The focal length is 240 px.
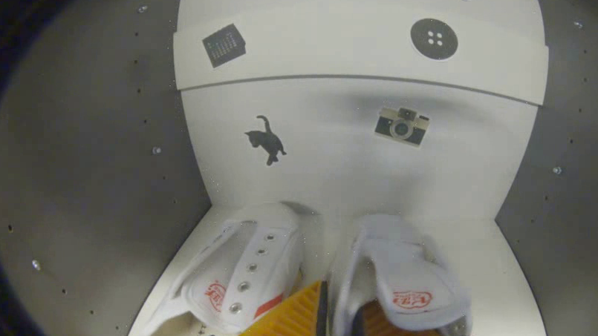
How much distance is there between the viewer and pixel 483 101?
15.7 centimetres

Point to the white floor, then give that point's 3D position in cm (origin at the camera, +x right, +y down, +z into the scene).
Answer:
[492,289], at (16.5, 11.7, 13.4)

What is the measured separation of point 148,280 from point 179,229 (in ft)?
0.23

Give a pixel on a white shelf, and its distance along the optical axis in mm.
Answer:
[336, 52], 171 mm

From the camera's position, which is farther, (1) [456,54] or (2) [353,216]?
(2) [353,216]

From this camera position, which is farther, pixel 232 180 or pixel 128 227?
pixel 232 180

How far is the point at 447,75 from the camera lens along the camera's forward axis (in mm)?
156

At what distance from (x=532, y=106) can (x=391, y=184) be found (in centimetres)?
17.3

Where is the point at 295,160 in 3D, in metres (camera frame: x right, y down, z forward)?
(-0.004, -0.008, 0.228)

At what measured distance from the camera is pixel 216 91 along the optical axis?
20.9cm

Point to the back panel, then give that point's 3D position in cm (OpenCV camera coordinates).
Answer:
[336, 156], at (3.3, -1.3, 21.6)

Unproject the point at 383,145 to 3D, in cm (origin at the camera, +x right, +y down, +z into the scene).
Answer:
(7.2, -2.3, 20.1)

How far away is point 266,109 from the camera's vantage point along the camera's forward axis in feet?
0.68

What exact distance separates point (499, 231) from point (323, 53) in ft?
0.90

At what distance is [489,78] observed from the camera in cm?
14.5

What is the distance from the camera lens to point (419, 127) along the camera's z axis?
18.5 cm

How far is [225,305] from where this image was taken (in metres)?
0.11

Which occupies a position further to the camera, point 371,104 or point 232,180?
point 232,180

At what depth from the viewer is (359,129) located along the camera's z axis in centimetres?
19.9

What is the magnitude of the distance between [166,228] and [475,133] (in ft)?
0.99
